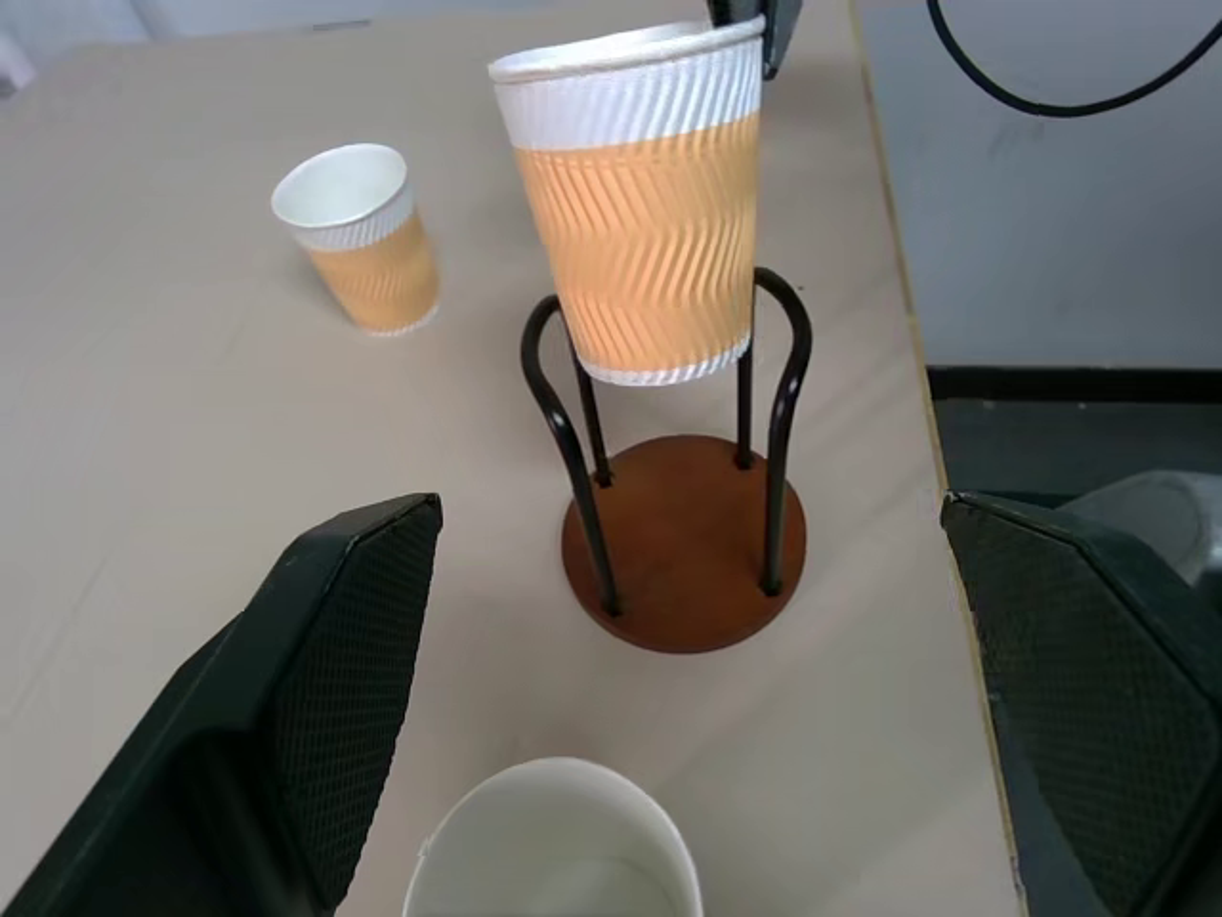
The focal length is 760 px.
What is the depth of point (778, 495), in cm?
24.8
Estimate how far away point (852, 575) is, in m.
0.30
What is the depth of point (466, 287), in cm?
44.1
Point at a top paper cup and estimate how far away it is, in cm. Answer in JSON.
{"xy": [634, 125], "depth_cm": 17.5}
